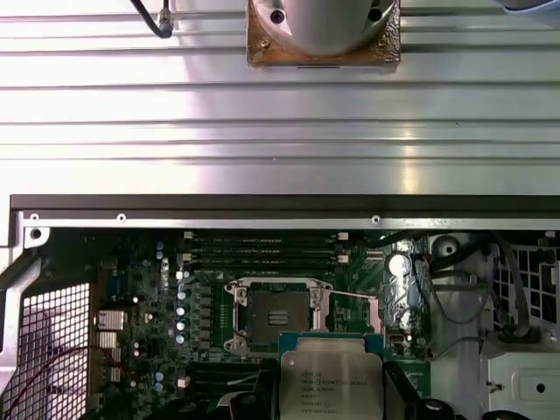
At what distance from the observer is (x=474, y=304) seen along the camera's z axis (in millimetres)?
333

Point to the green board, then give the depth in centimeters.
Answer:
(167, 325), 32.9 centimeters

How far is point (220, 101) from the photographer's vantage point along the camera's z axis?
1.167 ft

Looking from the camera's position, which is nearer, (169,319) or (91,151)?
(169,319)

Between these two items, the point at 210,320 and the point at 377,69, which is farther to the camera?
the point at 377,69

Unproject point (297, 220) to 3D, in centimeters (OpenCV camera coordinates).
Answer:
(0.9, 0.4, 18.3)

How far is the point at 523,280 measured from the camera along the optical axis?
0.924 ft

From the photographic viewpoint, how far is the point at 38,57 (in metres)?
0.369

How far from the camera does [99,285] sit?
309 mm

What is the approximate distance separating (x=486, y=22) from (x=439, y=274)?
0.259 m

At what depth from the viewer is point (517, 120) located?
340 mm

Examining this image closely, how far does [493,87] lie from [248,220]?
309mm

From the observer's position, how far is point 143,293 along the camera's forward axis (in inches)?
13.06

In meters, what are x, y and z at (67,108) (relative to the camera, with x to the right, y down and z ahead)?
(-0.226, -0.113, 0.364)

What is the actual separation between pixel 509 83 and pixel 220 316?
365mm

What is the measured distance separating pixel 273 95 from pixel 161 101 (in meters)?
0.117

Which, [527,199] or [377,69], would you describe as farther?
[377,69]

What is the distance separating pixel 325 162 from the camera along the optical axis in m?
0.348
